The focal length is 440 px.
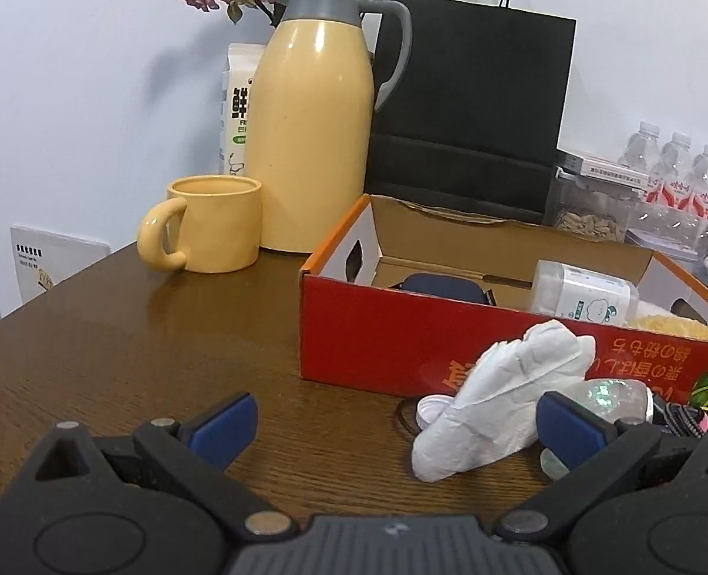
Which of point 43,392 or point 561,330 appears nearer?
point 561,330

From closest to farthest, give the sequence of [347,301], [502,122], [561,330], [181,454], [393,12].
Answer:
[181,454] → [561,330] → [347,301] → [393,12] → [502,122]

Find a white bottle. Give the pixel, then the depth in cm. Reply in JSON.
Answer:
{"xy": [586, 295], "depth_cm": 29.2}

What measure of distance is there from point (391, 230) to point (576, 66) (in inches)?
16.24

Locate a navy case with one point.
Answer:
(442, 288)

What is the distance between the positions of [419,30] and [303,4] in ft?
0.584

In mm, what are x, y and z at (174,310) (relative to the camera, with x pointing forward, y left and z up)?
(333, 145, -18)

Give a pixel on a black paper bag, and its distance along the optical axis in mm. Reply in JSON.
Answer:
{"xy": [471, 101], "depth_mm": 507}

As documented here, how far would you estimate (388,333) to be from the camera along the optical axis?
23.9 cm

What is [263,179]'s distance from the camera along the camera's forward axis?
43.8cm

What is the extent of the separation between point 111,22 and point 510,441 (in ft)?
3.182

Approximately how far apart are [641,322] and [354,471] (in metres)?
0.209

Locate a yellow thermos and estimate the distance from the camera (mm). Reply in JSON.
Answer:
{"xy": [313, 131], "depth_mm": 419}

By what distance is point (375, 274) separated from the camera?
43.0 cm

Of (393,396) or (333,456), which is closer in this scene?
(333,456)

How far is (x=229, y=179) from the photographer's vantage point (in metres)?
0.448

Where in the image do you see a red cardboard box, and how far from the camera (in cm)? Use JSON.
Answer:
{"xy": [401, 342], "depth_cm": 24.0}

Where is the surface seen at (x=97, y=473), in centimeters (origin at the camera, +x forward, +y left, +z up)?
(7.0, 5.2, -3.6)

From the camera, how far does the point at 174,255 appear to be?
14.99 inches

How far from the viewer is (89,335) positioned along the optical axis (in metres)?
0.283

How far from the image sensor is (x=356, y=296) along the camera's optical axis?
0.765 ft

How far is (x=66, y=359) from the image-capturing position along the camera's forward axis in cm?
25.2

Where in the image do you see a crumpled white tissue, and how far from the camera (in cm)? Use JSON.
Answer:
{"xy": [501, 395], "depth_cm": 18.2}
